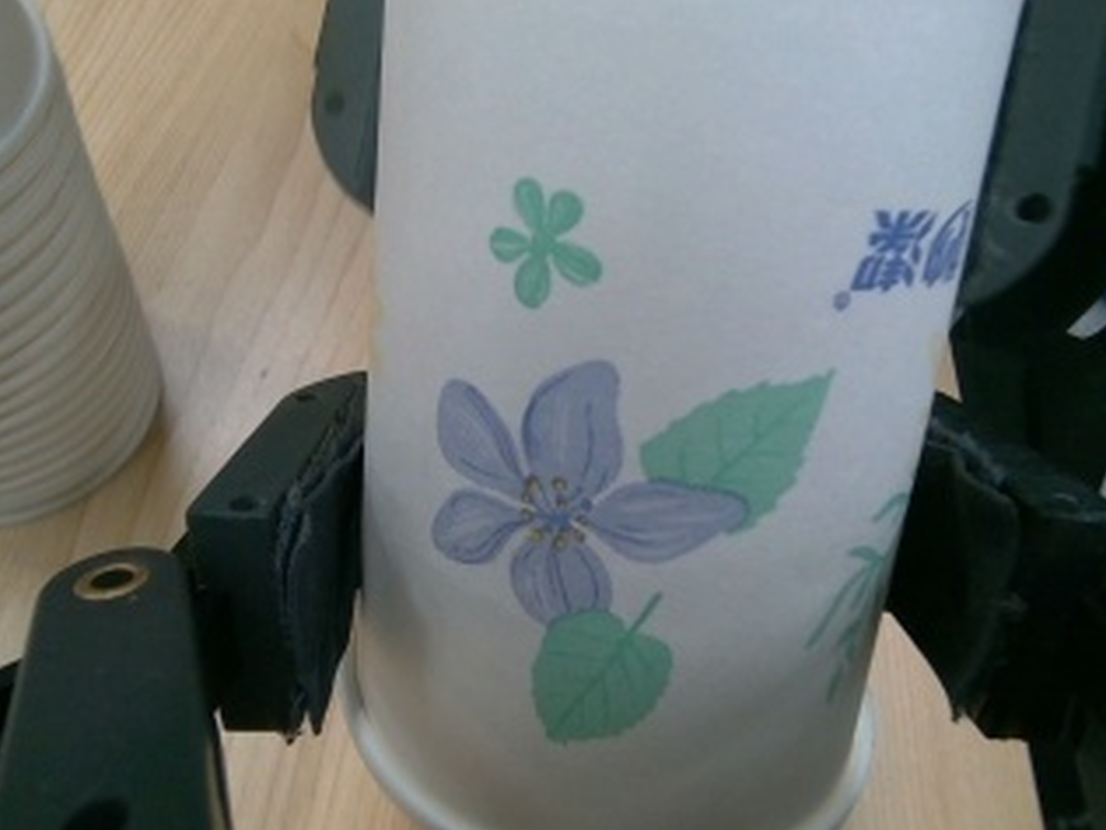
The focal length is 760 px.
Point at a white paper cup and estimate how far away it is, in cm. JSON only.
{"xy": [677, 166], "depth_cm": 5.6}
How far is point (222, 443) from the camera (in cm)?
19.4
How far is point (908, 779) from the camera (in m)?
0.191
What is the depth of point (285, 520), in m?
0.073
